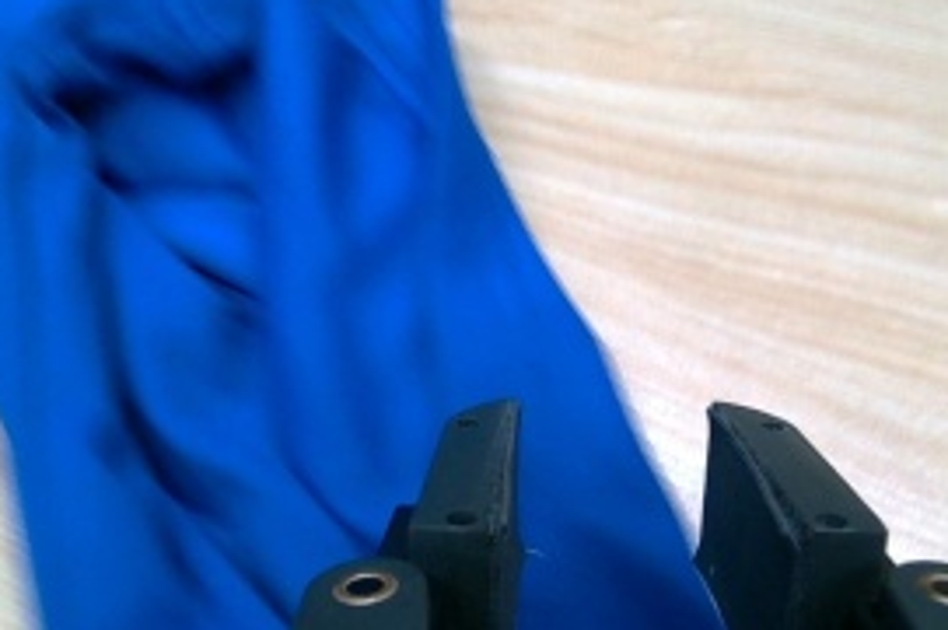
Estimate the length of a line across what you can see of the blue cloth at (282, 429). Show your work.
True span ≈ 10.4 cm
Endpoints: (29, 548), (564, 297)
Span in pixels = √((564 - 29)² + (548 - 297)²) = 591 px
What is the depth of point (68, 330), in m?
0.14
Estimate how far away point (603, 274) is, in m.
0.17
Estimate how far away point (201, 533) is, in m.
0.11
